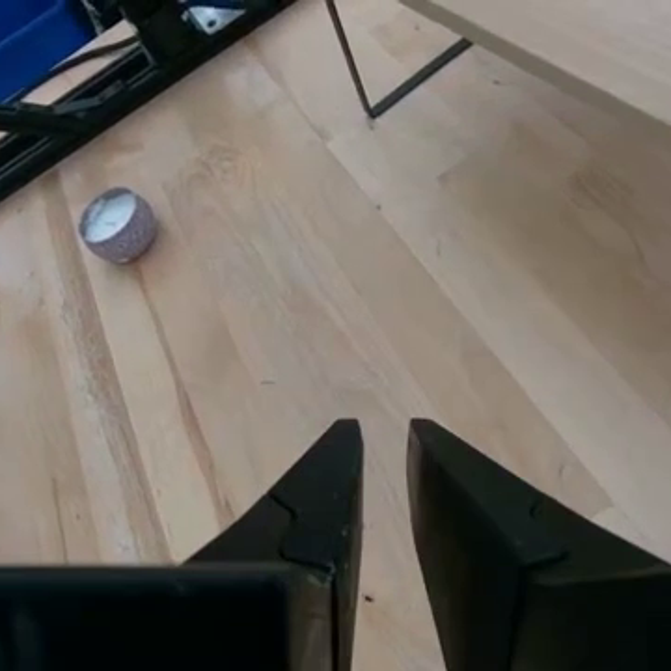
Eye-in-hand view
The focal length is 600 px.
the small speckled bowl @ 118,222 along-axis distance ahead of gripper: 15.7 inches.
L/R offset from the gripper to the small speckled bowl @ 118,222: Left by 7.0 inches.
